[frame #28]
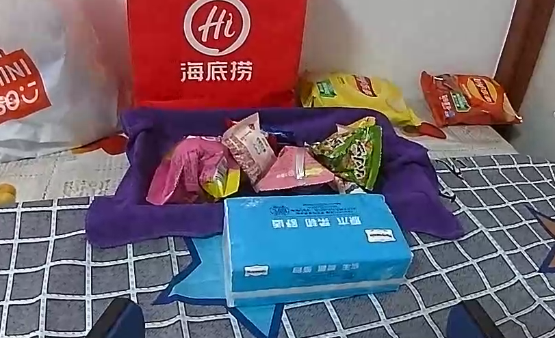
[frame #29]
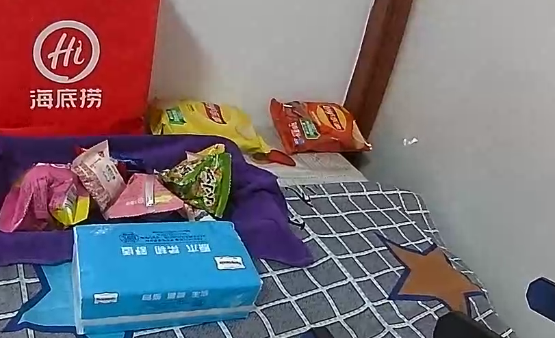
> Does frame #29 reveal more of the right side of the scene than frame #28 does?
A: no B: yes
B
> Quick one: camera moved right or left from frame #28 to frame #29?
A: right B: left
A
